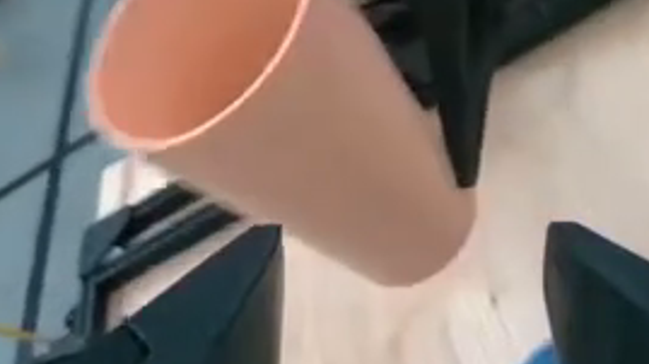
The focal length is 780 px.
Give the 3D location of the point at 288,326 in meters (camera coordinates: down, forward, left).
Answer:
(0.106, 0.589, 0.026)

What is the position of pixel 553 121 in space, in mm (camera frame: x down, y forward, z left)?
(-44, 559, -166)

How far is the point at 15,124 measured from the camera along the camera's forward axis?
10.824 ft

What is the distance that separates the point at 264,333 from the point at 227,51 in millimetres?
151

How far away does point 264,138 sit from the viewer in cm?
19.3

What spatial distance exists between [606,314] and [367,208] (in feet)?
0.492

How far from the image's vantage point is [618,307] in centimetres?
8.3

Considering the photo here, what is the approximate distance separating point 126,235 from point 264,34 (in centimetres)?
55.3

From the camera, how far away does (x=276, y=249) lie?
9.8 centimetres

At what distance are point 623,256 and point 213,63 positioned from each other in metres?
0.157

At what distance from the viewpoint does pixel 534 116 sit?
57.2 cm

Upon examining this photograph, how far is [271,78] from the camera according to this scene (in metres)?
0.183

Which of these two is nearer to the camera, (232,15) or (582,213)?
(232,15)

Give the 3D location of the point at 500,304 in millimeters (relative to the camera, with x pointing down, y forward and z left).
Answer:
(77, 498, -112)

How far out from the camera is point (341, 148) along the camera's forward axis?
8.30 inches

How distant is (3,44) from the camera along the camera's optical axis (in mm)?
3987

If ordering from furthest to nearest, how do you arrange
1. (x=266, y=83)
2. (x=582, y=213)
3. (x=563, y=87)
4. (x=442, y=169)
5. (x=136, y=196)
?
1. (x=136, y=196)
2. (x=563, y=87)
3. (x=582, y=213)
4. (x=442, y=169)
5. (x=266, y=83)

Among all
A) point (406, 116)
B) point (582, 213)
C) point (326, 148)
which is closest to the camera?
point (326, 148)

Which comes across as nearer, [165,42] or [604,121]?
[165,42]

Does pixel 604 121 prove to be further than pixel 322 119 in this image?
Yes

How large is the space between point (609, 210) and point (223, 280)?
17.60 inches

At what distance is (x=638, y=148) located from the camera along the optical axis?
50.5 cm

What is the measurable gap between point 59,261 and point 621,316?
8.470 feet
